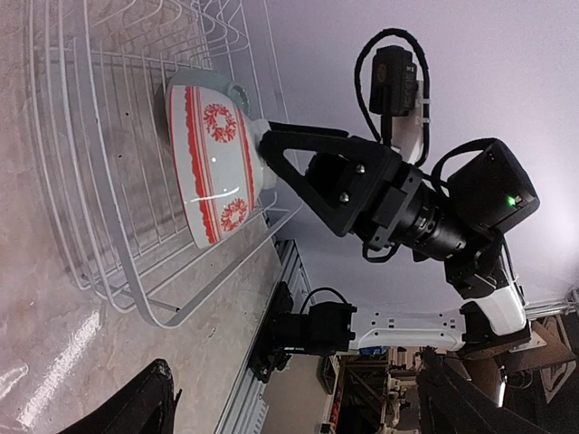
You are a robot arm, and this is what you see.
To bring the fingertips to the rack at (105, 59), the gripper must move 7.3 inches to the left, 4.6 inches up and 9.4 inches forward.
